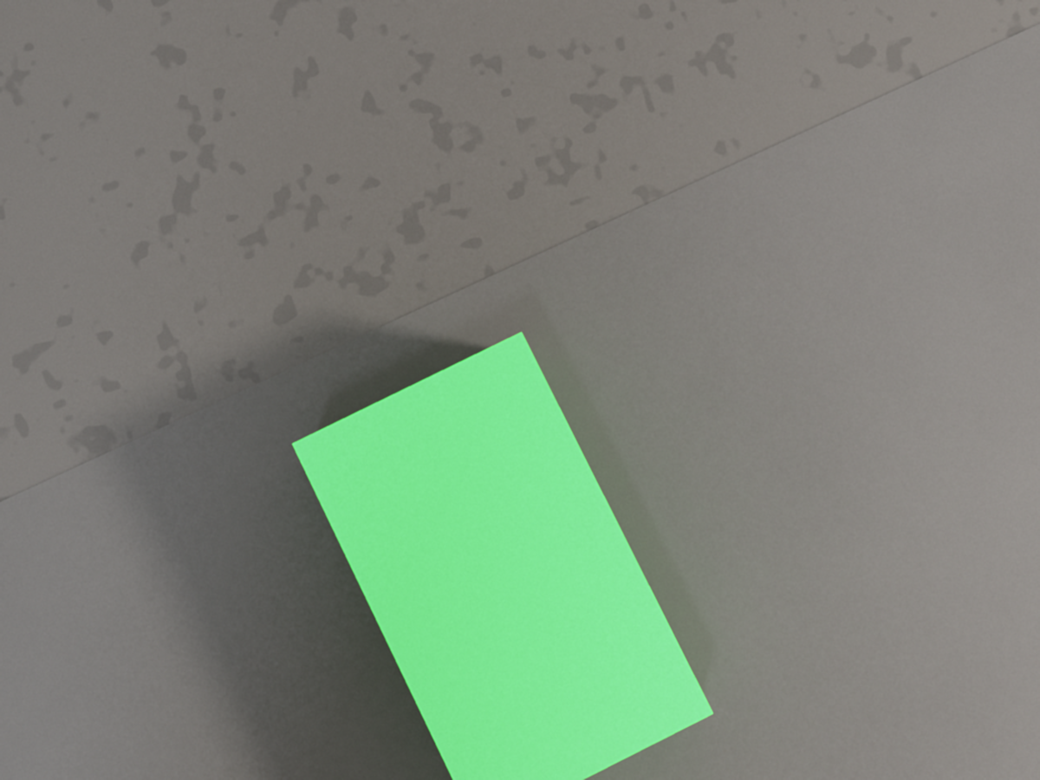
Query: Is the block at (x=501, y=575) less than 150 mm away from where the picture was taken?
Result: no
Query: Is the point at (x=425, y=87) less than 100 mm away from where the picture was taken?
Result: no
Query: Is the point at (x=369, y=464) less than 600 mm away from where the picture was taken?
Result: yes
Query: Is the point at (x=882, y=312) less than 200 mm away from where the picture was taken?
Result: no
Query: Is the point at (x=694, y=689) less than 420 mm away from where the picture was taken?
Result: yes
Query: Is the point at (x=644, y=394) less than 200 mm away from where the picture was taken?
Result: no
Query: How far away from the viewer does the point at (x=601, y=724) sit? [millimetres] Tell me briefly.
Result: About 283 mm.
Query: I'd like the distance from the camera to the point at (x=120, y=558). [millimetres] Tell me briefly.
Result: Depth: 308 mm.
